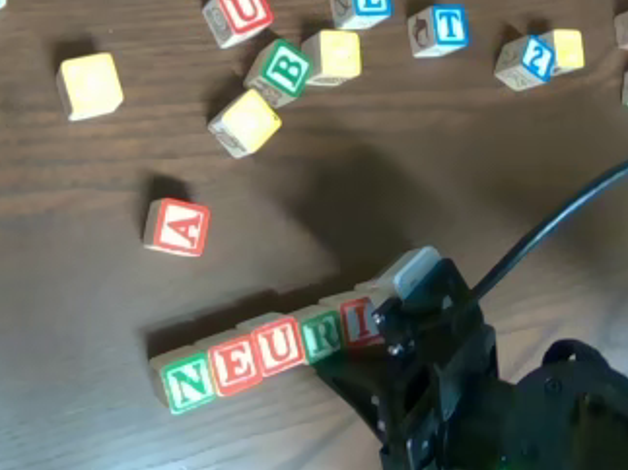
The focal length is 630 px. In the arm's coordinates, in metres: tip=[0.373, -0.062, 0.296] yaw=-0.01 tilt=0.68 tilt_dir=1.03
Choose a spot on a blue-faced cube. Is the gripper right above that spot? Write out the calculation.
Blue-faced cube: pixel (360, 2)
Spot straight below the gripper: (51, 309)
Offset right in the image ≈ 0.192 m
Offset up in the image ≈ 0.210 m
Image right, in the arm's axes = (cos(yaw), sin(yaw)) = (cos(-0.01), sin(-0.01)) = (1.000, -0.010)
Image up, in the arm's axes = (-sin(yaw), cos(yaw)) = (0.010, 1.000)
Move = offset right * image right + offset up * image up = 0.192 * (1.000, -0.010) + 0.210 * (0.010, 1.000) = (0.194, 0.208) m
New position = tip + move = (0.373, -0.062) + (0.194, 0.208) = (0.567, 0.146) m
Length of the move = sqrt(0.194^2 + 0.208^2) = 0.284 m
Lined up (within 0.02 m)? 0.284 >= 0.02, so no
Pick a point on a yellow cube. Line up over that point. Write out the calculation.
Yellow cube: pixel (88, 88)
Spot straight below the gripper: (51, 309)
Offset right in the image ≈ 0.012 m
Offset up in the image ≈ 0.128 m
Image right, in the arm's axes = (cos(yaw), sin(yaw)) = (cos(-0.01), sin(-0.01)) = (1.000, -0.010)
Image up, in the arm's axes = (-sin(yaw), cos(yaw)) = (0.010, 1.000)
Move = offset right * image right + offset up * image up = 0.012 * (1.000, -0.010) + 0.128 * (0.010, 1.000) = (0.013, 0.128) m
New position = tip + move = (0.373, -0.062) + (0.013, 0.128) = (0.386, 0.066) m
Length of the move = sqrt(0.013^2 + 0.128^2) = 0.129 m
Lined up to begin with (within 0.02 m)? 0.129 >= 0.02, so no
